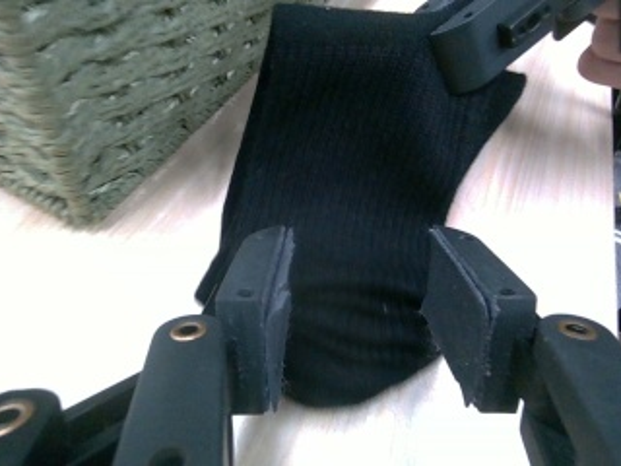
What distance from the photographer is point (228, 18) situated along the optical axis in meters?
0.17

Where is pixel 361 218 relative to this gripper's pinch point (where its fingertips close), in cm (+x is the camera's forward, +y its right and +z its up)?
(3.9, 0.6, 1.2)

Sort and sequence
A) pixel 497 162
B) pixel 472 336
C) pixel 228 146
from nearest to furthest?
pixel 472 336
pixel 228 146
pixel 497 162

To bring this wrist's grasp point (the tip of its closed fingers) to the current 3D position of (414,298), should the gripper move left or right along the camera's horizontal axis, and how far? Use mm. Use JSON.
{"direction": "right", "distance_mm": 23}

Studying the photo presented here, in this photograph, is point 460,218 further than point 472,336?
Yes

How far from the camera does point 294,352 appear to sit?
11.8cm

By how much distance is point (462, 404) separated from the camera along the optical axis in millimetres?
142

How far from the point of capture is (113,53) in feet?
0.39

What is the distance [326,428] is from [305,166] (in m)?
0.09

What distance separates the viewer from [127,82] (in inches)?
5.12

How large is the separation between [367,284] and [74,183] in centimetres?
9.8

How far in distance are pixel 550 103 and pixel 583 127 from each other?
0.97 inches

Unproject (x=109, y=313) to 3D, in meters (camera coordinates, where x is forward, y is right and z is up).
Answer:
(0.134, -0.064, -0.026)

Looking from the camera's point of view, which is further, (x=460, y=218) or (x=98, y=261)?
(x=460, y=218)

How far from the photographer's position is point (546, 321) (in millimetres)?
69

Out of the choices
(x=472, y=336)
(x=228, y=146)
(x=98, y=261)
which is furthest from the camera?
(x=228, y=146)

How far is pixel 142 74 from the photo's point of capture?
0.14 m

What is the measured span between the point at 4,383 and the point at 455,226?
6.75 inches

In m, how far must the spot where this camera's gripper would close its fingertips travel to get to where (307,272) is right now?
0.03

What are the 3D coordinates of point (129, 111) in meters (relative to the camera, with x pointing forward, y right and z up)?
(0.137, -0.059, 0.039)

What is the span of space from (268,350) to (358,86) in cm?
9.4

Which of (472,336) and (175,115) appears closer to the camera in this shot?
(472,336)

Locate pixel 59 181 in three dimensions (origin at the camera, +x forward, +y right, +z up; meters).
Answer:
(0.127, -0.076, 0.015)

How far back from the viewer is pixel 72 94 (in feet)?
0.37

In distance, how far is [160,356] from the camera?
0.06m

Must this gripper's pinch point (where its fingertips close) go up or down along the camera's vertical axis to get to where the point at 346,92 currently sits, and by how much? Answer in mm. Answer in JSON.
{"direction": "up", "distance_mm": 52}

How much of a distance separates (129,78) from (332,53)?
0.06 m
